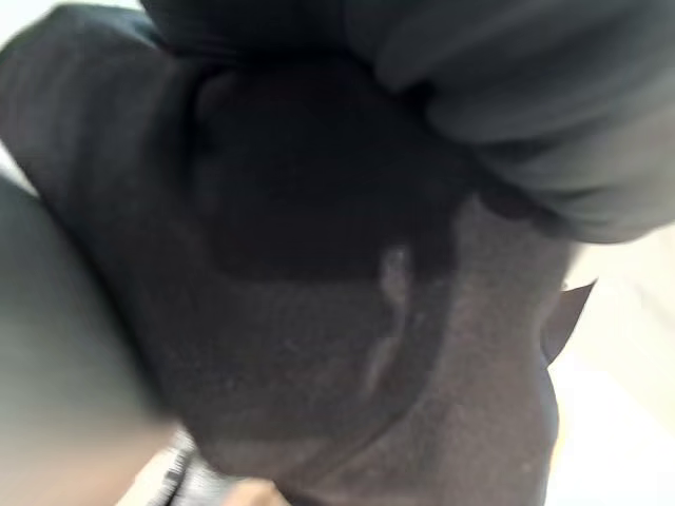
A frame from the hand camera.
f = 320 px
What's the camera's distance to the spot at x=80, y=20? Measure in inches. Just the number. 2.6
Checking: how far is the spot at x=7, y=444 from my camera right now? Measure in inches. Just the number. 2.9
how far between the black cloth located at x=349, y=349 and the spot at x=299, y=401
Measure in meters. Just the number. 0.015
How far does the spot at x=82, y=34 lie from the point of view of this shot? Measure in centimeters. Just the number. 6.6
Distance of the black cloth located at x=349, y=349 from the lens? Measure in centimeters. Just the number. 5.9
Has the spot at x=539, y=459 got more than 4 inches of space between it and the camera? No
